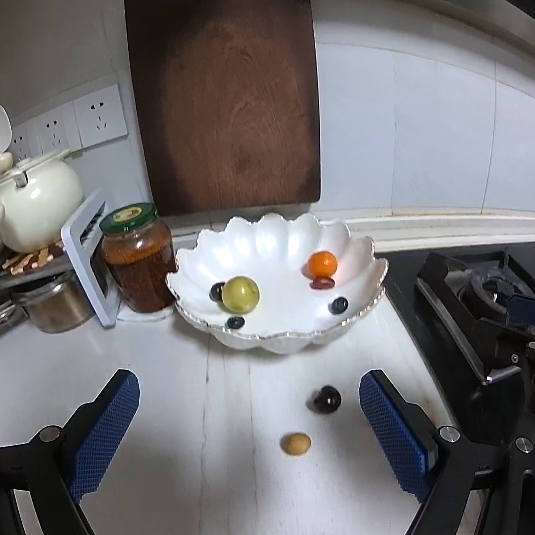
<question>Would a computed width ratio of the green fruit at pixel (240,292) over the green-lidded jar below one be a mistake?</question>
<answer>no</answer>
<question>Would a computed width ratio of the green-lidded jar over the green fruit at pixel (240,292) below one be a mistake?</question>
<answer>yes</answer>
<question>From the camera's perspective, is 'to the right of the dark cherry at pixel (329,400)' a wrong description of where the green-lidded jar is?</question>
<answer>yes</answer>
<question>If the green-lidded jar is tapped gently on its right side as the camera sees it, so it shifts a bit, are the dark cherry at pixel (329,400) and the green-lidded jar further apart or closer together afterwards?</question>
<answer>further apart</answer>
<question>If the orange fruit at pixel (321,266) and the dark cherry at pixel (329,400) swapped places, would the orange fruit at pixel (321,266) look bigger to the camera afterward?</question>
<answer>yes</answer>
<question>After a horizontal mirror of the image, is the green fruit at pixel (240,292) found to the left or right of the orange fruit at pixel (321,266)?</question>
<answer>right</answer>
